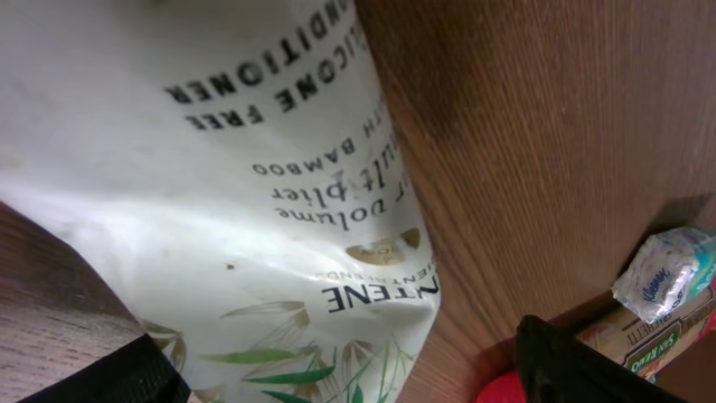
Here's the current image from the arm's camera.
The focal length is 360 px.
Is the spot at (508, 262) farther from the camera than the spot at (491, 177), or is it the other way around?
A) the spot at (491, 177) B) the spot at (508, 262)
B
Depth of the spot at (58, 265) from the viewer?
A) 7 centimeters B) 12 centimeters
A
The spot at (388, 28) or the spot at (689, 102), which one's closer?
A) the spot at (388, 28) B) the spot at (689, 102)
A
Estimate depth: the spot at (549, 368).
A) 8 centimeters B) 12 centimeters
A
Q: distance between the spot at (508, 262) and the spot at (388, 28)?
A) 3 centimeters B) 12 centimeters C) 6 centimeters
B
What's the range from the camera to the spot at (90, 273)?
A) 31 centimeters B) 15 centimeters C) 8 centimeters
C
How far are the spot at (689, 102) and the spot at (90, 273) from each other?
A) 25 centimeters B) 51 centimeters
A
